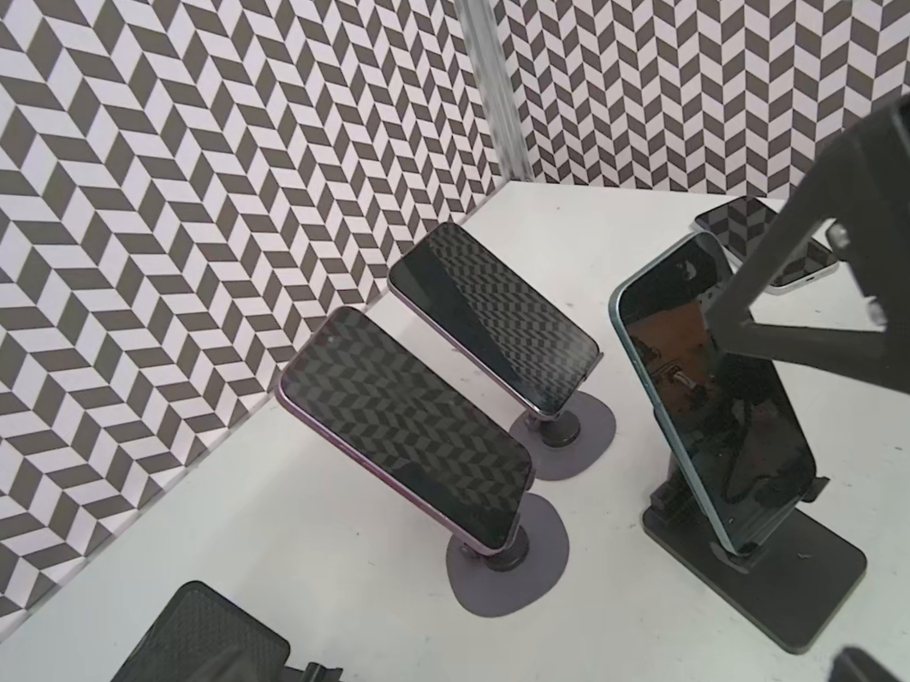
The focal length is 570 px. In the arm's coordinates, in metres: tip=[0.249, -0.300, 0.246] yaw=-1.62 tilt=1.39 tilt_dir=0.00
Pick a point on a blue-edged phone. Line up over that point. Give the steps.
Blue-edged phone: at (717, 394)
Where the gripper would land: below the image
Error right in the image ≈ 0.068 m
Error up in the image ≈ 0.167 m
Image right, in the arm's axes = (cos(yaw), sin(yaw)) = (cos(-1.62), sin(-1.62)) = (-0.049, -0.999)
Image up, in the arm's axes = (-sin(yaw), cos(yaw)) = (0.999, -0.049)
Move = error right · image right + error up · image up = 0.068 · (-0.049, -0.999) + 0.167 · (0.999, -0.049) = (0.164, -0.076) m
New position = tip + move = (0.249, -0.300) + (0.164, -0.076) = (0.413, -0.376) m
Length of the move = √(0.164² + (-0.076)²) = 0.181 m
Lined up before moving (within 0.02 m)? 0.181 ≥ 0.02, so no
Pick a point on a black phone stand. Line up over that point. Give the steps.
Black phone stand: at (791, 584)
Where the gripper would land: below the image
Error right in the image ≈ 0.090 m
Error up in the image ≈ 0.135 m
Image right, in the arm's axes = (cos(yaw), sin(yaw)) = (cos(-1.62), sin(-1.62)) = (-0.049, -0.999)
Image up, in the arm's axes = (-sin(yaw), cos(yaw)) = (0.999, -0.049)
Move = error right · image right + error up · image up = 0.090 · (-0.049, -0.999) + 0.135 · (0.999, -0.049) = (0.130, -0.097) m
New position = tip + move = (0.249, -0.300) + (0.130, -0.097) = (0.379, -0.397) m
Length of the move = √(0.130² + (-0.097)²) = 0.162 m
Lined up before moving (within 0.02 m)? 0.162 ≥ 0.02, so no
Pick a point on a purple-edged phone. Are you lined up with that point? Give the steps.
Purple-edged phone: at (358, 388)
Where the gripper would land: below the image
Error right in the image ≈ -0.112 m
Error up in the image ≈ 0.187 m
Image right, in the arm's axes = (cos(yaw), sin(yaw)) = (cos(-1.62), sin(-1.62)) = (-0.049, -0.999)
Image up, in the arm's axes = (-sin(yaw), cos(yaw)) = (0.999, -0.049)
Move = error right · image right + error up · image up = -0.112 · (-0.049, -0.999) + 0.187 · (0.999, -0.049) = (0.192, 0.103) m
New position = tip + move = (0.249, -0.300) + (0.192, 0.103) = (0.441, -0.197) m
Length of the move = √(0.192² + 0.103²) = 0.218 m
Lined up (within 0.02 m)? 0.218 ≥ 0.02, so no
